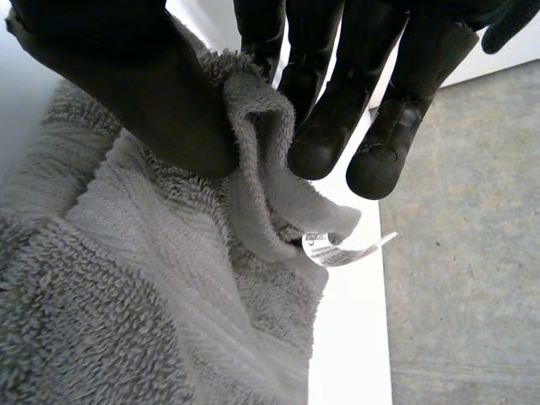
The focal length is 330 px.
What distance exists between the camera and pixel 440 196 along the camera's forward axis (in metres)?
0.635

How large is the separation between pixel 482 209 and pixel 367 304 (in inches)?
10.88

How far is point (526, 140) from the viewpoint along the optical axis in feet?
1.964

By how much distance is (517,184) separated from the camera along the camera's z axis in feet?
1.881

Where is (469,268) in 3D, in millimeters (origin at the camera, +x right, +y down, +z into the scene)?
(340, 116, 553)

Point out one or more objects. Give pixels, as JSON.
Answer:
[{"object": "grey towel", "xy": [126, 278]}]

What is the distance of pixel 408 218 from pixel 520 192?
0.184 metres

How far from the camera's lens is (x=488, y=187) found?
596mm

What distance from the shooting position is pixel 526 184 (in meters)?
0.566

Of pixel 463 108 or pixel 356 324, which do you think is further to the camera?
pixel 463 108

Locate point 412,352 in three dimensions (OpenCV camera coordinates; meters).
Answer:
(0.238, 0.250, 0.541)

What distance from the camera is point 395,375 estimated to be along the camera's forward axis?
538 millimetres

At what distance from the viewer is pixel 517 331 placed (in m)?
0.484

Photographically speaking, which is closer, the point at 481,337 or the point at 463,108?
the point at 481,337

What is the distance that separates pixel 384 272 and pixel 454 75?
455 mm

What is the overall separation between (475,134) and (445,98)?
0.121 meters

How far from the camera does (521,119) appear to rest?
62.2 centimetres

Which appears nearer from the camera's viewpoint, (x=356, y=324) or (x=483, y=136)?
(x=356, y=324)
